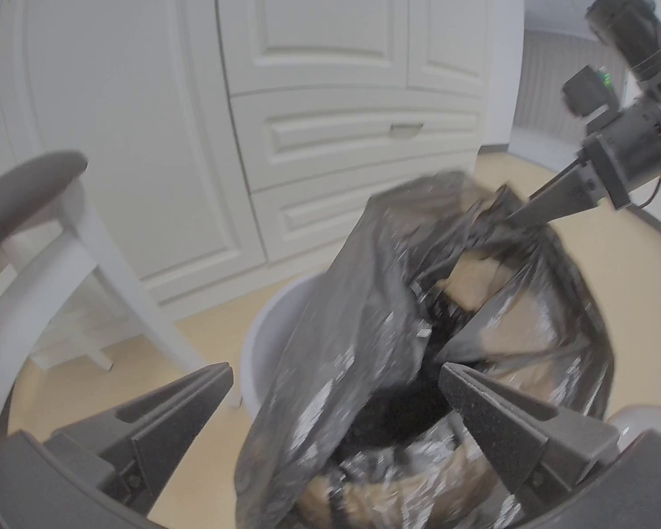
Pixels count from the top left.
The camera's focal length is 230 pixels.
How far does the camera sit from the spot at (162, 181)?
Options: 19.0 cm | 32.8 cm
32.8 cm
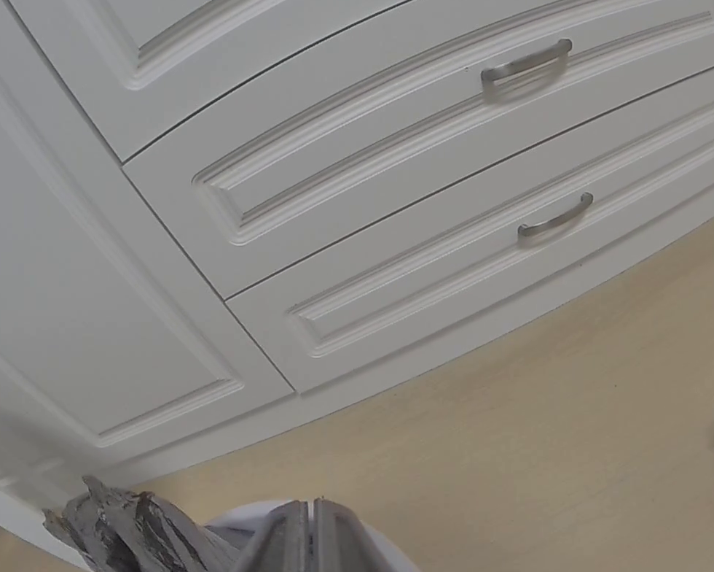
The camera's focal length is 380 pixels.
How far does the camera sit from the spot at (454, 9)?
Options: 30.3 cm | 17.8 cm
30.3 cm
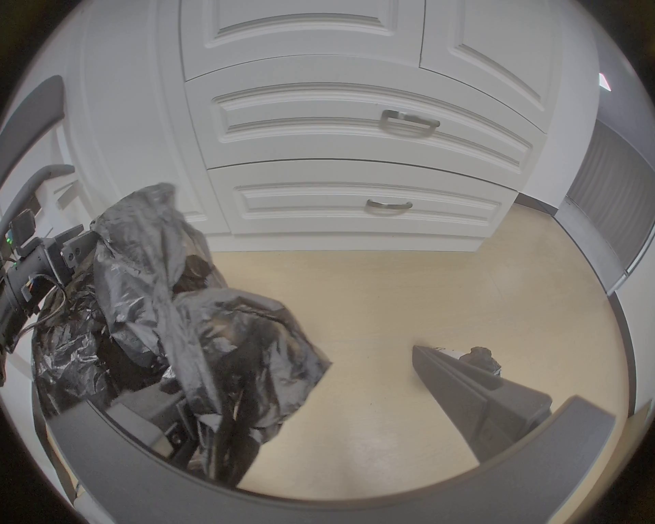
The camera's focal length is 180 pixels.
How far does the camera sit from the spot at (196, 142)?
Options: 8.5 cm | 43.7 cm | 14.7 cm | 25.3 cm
25.3 cm
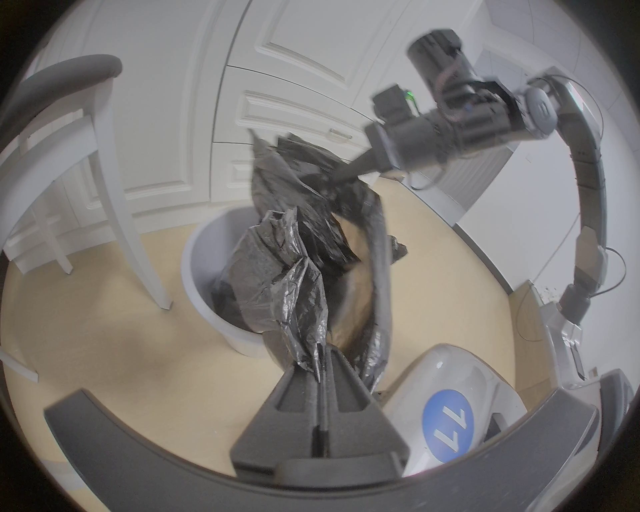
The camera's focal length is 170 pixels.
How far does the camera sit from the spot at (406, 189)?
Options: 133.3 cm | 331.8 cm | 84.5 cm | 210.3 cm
210.3 cm
